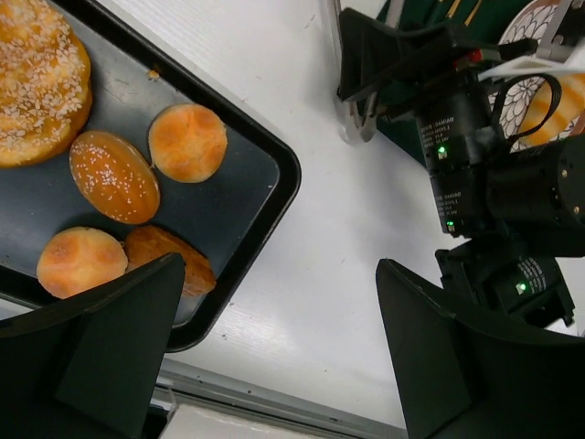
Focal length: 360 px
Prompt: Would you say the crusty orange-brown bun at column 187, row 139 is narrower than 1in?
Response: no

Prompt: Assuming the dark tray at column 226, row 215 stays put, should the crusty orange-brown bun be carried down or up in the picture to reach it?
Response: down

